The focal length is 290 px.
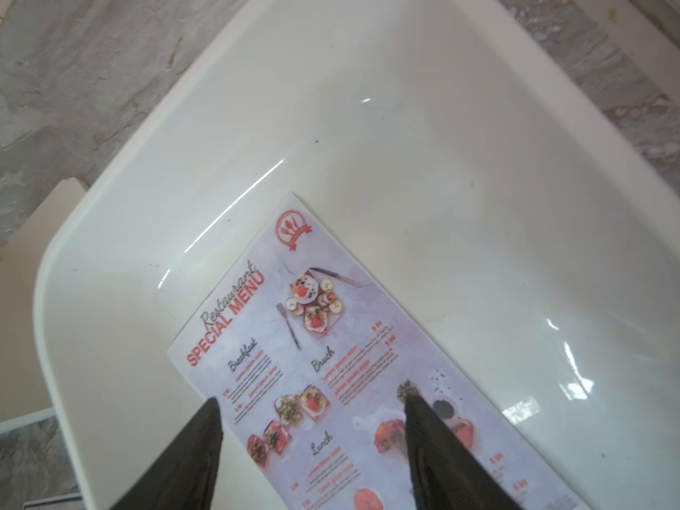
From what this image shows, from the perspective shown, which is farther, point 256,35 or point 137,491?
point 256,35

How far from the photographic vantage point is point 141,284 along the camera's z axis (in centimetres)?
18.1

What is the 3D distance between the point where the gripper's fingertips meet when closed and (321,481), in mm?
110

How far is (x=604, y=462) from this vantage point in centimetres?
13.3

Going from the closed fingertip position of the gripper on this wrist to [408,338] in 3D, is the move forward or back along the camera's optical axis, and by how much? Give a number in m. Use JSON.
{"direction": "forward", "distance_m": 0.063}

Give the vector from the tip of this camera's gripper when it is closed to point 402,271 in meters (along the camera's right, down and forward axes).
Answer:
(0.037, -0.042, 0.063)

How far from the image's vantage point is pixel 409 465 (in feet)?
0.273

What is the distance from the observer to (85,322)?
15.7 cm

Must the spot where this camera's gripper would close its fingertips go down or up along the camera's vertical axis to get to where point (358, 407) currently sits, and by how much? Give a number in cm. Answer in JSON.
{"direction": "down", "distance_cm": 3.2}

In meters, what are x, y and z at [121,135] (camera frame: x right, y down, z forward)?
(-0.180, -0.092, 0.218)

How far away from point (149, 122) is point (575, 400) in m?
0.217

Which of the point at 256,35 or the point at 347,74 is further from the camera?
the point at 347,74

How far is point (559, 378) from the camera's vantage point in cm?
13.5

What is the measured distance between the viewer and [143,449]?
15.6cm

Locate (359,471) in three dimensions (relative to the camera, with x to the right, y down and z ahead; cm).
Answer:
(1.0, 11.6, 16.6)

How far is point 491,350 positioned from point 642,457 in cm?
5.9

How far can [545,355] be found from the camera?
0.136 m

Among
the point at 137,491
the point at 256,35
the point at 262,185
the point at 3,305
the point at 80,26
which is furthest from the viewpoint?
the point at 80,26

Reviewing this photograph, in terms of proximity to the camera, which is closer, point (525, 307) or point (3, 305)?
point (525, 307)

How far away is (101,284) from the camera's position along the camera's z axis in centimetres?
16.0

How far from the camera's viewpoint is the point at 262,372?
0.181 m

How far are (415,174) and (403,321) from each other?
0.241ft

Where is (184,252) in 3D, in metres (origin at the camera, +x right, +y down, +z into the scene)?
(-0.107, -0.002, 0.186)

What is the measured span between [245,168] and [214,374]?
0.130 meters

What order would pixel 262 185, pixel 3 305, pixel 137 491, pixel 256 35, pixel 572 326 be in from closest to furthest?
pixel 137 491
pixel 256 35
pixel 572 326
pixel 262 185
pixel 3 305

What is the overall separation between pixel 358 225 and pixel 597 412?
5.07 inches

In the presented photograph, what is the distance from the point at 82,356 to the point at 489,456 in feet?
0.740
